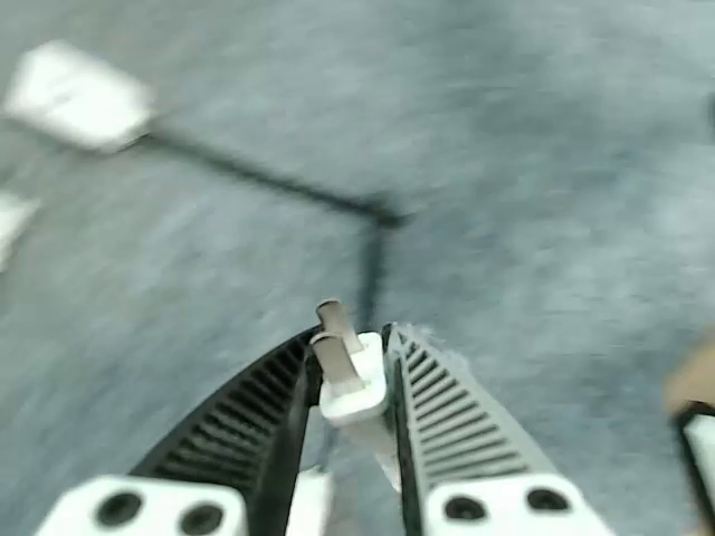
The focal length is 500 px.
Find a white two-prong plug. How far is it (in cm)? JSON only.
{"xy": [353, 393], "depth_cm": 11.8}
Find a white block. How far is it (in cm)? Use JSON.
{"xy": [65, 94], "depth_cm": 24.3}
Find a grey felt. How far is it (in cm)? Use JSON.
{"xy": [537, 131], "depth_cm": 22.1}
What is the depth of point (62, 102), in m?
0.243
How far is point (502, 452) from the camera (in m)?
0.085
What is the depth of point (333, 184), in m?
0.231
